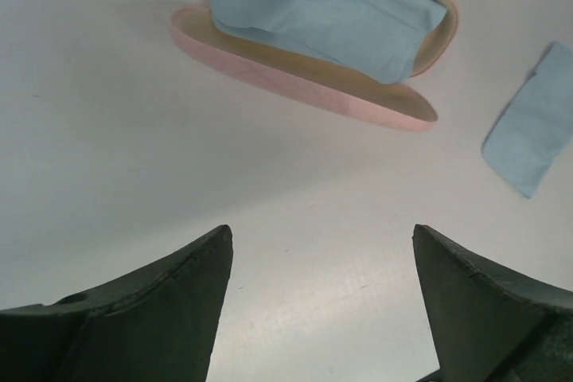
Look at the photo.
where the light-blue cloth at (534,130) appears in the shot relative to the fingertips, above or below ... above
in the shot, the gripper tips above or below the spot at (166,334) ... above
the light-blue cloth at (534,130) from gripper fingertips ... 239 mm
